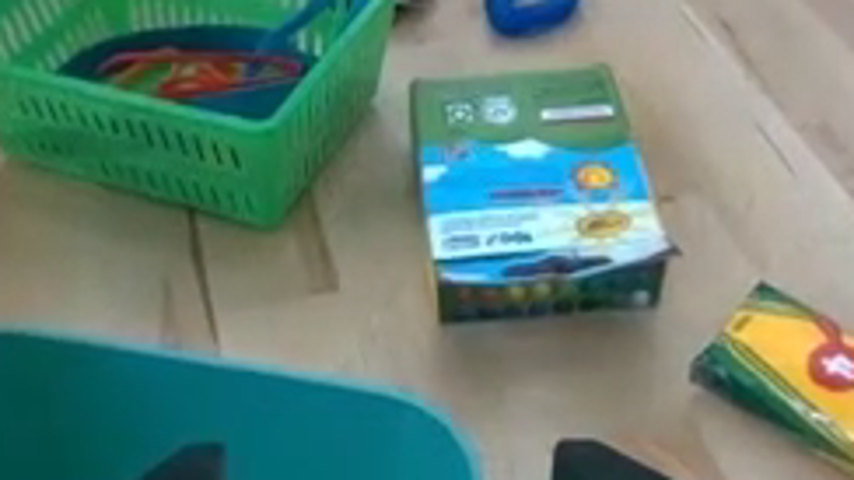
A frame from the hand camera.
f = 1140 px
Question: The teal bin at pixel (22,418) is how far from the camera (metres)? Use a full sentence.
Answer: From the viewpoint of this photo, the teal bin at pixel (22,418) is 0.308 m away.

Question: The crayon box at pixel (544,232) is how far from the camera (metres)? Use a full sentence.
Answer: The distance from the camera to the crayon box at pixel (544,232) is 0.349 m.

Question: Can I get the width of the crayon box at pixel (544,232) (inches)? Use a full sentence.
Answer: The physical width of the crayon box at pixel (544,232) comes out to 2.8 in.

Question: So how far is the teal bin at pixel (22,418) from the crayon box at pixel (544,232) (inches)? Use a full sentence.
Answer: Measured point to point, the teal bin at pixel (22,418) and the crayon box at pixel (544,232) are 6.5 in apart.

